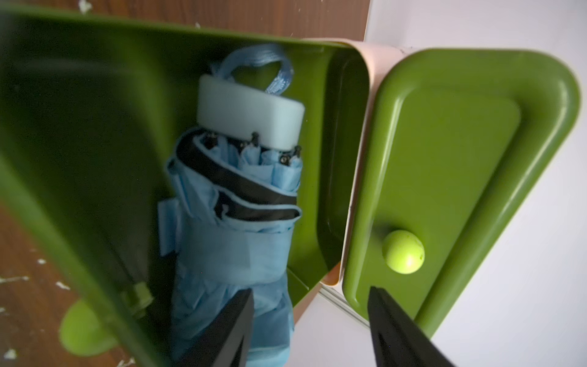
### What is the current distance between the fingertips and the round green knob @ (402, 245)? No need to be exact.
0.07 m.

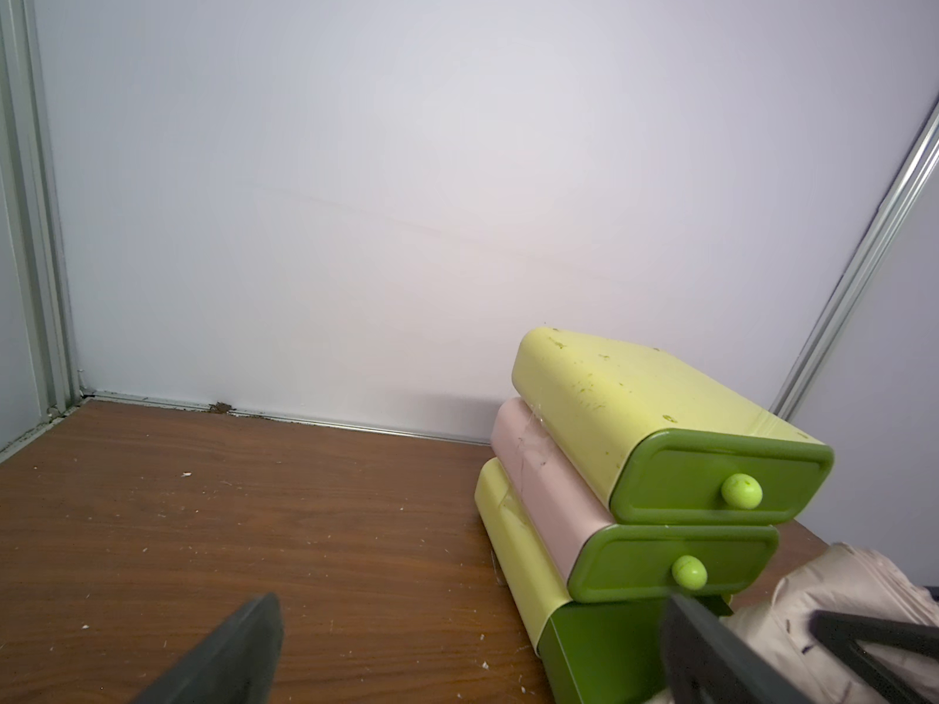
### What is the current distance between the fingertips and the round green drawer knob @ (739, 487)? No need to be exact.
0.27 m.

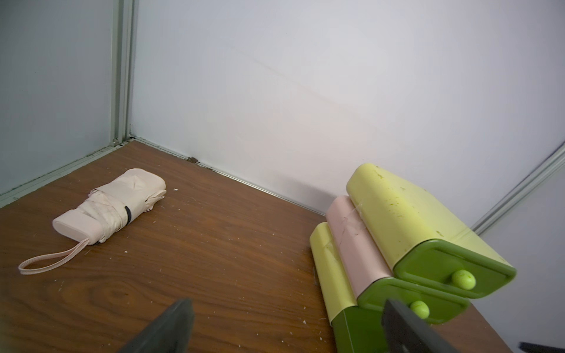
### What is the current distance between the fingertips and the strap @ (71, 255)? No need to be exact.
0.30 m.

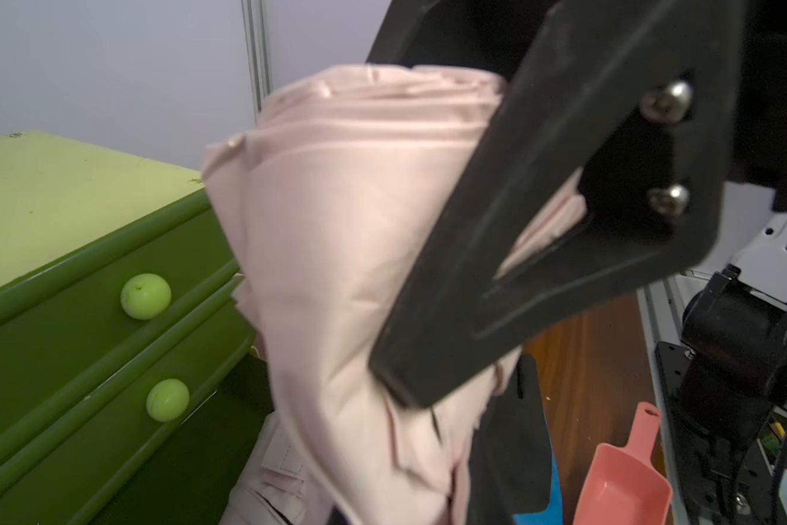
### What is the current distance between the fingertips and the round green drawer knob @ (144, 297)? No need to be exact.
0.18 m.

